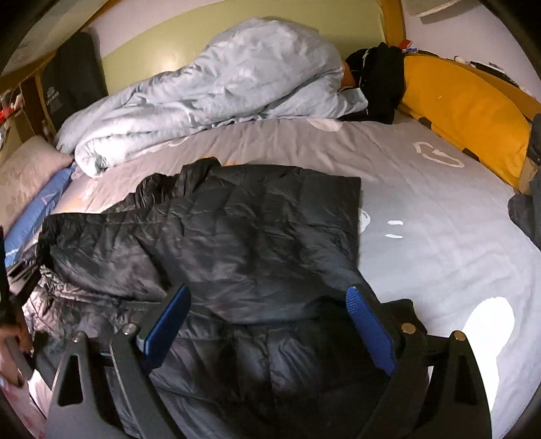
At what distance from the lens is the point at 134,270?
0.201 m

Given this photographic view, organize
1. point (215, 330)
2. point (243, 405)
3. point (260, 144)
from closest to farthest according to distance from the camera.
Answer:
point (243, 405), point (215, 330), point (260, 144)

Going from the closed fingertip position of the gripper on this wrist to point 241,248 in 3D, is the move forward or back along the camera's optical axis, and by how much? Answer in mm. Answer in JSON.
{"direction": "forward", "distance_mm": 66}

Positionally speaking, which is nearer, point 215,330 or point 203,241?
point 215,330

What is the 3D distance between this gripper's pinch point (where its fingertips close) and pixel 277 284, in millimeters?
28

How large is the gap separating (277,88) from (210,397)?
0.601 metres

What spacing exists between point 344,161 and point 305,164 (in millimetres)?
70

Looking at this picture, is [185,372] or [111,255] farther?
[111,255]

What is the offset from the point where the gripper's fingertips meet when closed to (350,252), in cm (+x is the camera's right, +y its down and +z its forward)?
(7.1, -1.5, 4.4)

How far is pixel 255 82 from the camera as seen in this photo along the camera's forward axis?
1.473 feet

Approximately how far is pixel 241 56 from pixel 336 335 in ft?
2.128

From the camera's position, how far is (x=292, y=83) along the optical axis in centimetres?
45.0

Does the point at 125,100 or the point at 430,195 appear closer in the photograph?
the point at 430,195

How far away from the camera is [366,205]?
9.59 inches

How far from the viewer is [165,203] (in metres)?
0.298

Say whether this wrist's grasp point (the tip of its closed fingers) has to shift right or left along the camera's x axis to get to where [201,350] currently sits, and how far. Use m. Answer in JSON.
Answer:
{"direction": "left", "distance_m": 0.046}

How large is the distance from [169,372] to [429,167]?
0.460 m

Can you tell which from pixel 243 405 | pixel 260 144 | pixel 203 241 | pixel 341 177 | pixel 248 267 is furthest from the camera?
pixel 260 144

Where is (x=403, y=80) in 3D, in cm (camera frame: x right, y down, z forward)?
(44.7, -49.0, 44.4)

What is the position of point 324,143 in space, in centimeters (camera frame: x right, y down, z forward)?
(11.3, -17.4, 39.0)

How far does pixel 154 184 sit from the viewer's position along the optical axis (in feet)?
1.102

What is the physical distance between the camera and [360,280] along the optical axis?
0.149m

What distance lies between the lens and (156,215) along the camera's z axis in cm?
27.5

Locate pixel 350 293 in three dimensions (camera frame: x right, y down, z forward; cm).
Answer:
(4.4, 3.5, 10.2)

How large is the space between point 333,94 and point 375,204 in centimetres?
38.9

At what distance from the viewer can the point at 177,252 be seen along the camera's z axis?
20.8 cm

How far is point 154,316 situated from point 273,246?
0.426 ft
